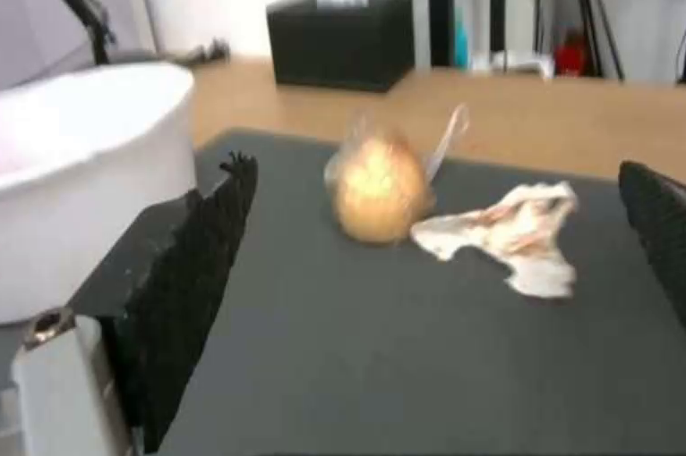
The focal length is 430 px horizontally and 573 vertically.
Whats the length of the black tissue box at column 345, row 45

Looks like 0.228 m.

